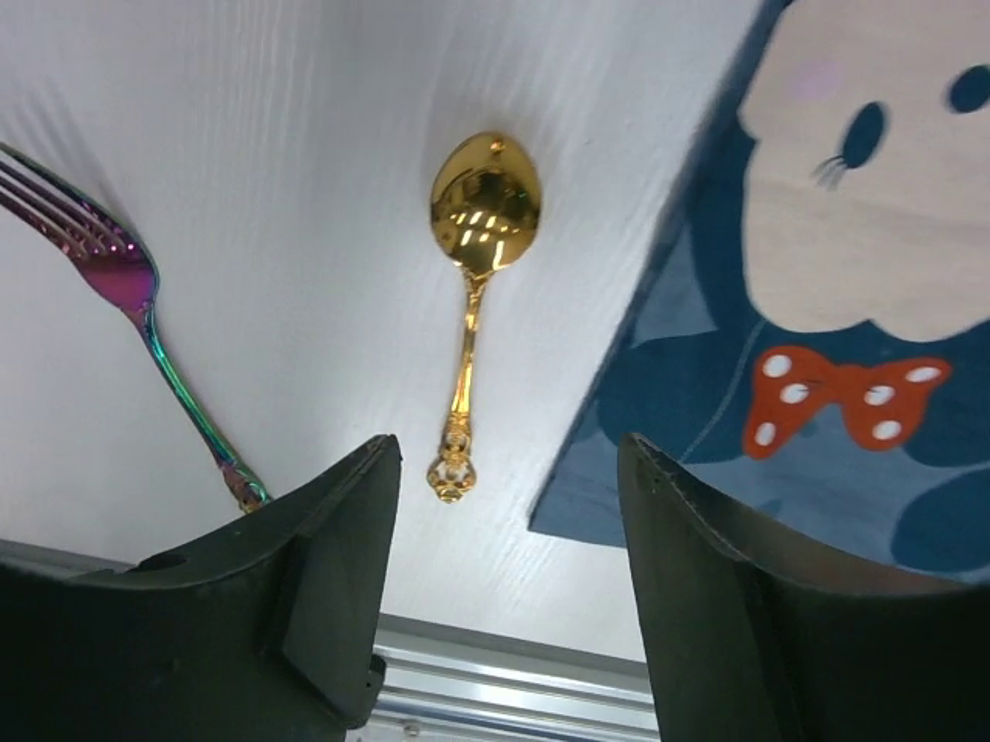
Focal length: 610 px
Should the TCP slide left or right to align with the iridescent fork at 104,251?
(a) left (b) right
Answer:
a
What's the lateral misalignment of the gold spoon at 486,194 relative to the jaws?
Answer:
Left 7 mm.
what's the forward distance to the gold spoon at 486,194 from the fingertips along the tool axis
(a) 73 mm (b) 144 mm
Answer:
a
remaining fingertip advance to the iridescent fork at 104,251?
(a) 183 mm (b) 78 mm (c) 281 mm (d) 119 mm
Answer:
b
